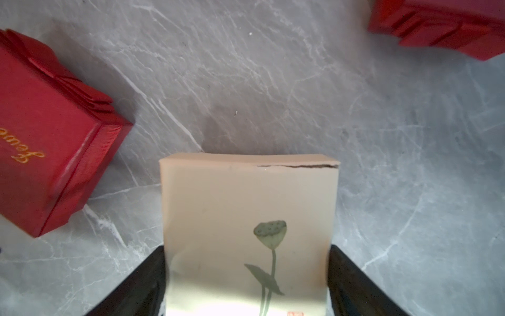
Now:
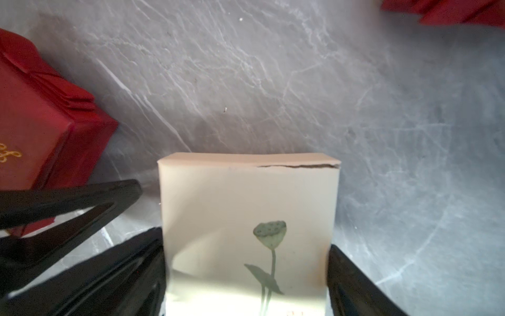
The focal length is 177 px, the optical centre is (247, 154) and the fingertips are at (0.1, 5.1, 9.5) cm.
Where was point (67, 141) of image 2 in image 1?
[92, 141]
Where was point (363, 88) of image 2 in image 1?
[354, 95]
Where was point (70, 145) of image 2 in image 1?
[93, 145]
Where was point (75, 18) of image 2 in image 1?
[92, 26]
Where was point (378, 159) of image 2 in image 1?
[367, 155]
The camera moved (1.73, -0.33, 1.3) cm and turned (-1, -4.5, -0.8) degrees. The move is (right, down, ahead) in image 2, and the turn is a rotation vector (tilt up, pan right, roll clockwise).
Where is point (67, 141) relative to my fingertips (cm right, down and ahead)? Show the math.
Match in image 1: (92, 141)
Lens distortion: small
With the camera's turn undone = (92, 141) rotated by (1, 4.5, 0.8) degrees = (115, 137)
Shift in x = 115 - 67 = 48 px
Pixels from centre = 115 - 247 = -132 px
Depth = (focal length * move right - pixels from centre * move ahead) / shift = (177 * 1.73 - (-132) * 1.3) / 48 = (306.21 - (-171.6)) / 48 = 477.81 / 48 = 10.0 cm
Right of the camera = (x - centre x) * depth / focal length = (67 - 247) * 10.0 / 177 = -10.2 cm
Down from the camera = (y - centre y) * depth / focal length = (141 - 154) * 10.0 / 177 = -0.7 cm
Offset = (right, down, depth) - fingertips = (-10.2, -0.7, 10.0) - (0.1, 5.1, 9.5) = (-10.3, -5.8, 0.5) cm
Between the fingers? no
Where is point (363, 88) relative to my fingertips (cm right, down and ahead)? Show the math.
Match in image 1: (354, 95)
Lens distortion: small
With the camera's turn undone = (354, 95) rotated by (1, 4.5, 0.8) degrees = (376, 90)
Shift in x = 376 - 363 = 13 px
Pixels from centre = 376 - 247 = 129 px
Depth = (focal length * move right - pixels from centre * move ahead) / shift = (177 * 1.73 - 129 * 1.3) / 13 = (306.21 - 167.7) / 13 = 138.51 / 13 = 10.7 cm
Right of the camera: about 7.1 cm
Down from the camera: about -3.7 cm
Offset = (right, down, depth) - fingertips = (7.1, -3.7, 10.7) - (0.1, 5.1, 9.5) = (7.0, -8.8, 1.2) cm
Between the fingers? no
